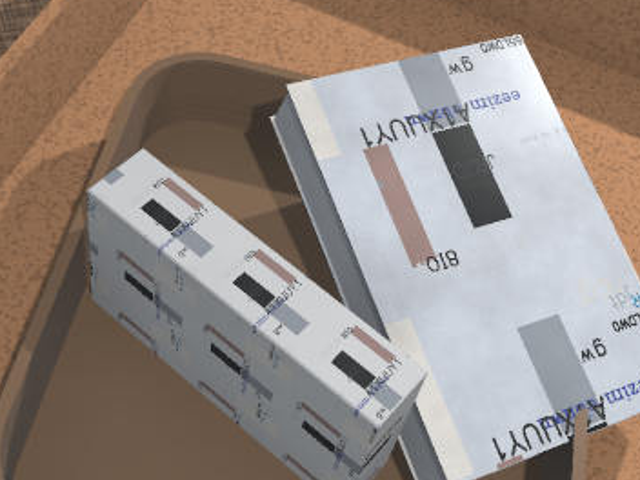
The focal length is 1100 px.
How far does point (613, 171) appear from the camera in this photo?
653 mm

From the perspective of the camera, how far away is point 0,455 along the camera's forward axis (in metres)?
0.46

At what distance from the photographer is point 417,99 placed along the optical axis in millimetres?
536

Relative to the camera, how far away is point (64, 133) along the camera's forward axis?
24.10 inches

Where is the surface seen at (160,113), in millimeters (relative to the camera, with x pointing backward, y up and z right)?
(-608, 70, -88)

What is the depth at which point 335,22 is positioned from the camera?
2.268 feet

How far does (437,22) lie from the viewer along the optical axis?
70.4 centimetres

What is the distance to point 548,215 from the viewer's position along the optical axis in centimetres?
53.2

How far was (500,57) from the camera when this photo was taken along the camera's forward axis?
55.9 centimetres

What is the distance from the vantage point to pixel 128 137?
1.868ft
